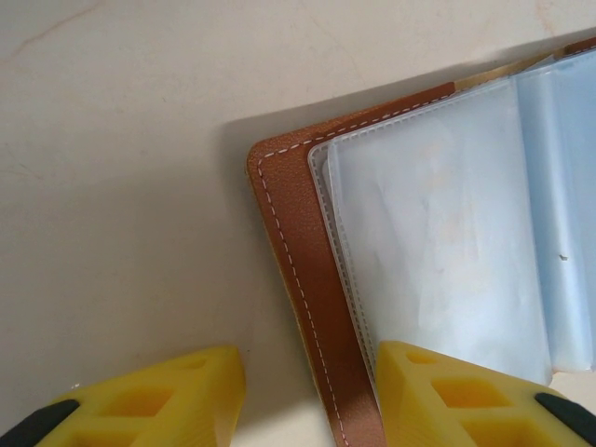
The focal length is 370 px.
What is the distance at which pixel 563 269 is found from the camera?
0.361 feet

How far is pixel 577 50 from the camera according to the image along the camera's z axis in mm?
107

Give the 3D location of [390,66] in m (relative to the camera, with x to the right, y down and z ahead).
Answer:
(0.023, -0.040, 0.093)

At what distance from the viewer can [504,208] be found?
10.3 cm

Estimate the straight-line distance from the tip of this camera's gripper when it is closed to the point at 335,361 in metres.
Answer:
0.009

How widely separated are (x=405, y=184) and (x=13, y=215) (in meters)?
0.087

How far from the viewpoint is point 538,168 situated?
10.4cm

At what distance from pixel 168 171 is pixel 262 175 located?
2.1 cm

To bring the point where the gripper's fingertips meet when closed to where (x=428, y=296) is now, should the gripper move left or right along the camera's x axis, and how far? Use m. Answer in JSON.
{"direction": "right", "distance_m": 0.034}

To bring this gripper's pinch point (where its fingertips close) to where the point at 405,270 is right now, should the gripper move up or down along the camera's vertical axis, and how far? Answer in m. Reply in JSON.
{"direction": "up", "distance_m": 0.022}

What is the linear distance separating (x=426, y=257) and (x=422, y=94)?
0.042 m

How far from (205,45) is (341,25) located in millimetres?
33

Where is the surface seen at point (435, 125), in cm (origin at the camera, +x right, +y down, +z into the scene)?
(3.5, -2.5, 9.3)

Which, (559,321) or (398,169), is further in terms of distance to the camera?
(559,321)

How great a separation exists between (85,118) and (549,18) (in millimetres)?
127

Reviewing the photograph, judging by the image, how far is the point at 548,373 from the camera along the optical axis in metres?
0.121

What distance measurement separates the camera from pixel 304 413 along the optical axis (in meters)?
0.101

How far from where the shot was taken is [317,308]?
92mm

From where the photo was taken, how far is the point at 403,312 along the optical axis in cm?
9.9

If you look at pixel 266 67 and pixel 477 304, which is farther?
pixel 477 304

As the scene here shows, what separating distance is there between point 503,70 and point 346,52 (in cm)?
4.8

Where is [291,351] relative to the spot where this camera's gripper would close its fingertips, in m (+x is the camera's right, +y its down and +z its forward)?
(-0.004, -0.001, 0.003)

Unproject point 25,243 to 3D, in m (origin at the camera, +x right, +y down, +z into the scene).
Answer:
(-0.056, 0.004, 0.074)

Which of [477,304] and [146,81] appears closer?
[146,81]

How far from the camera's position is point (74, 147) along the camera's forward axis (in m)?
0.074
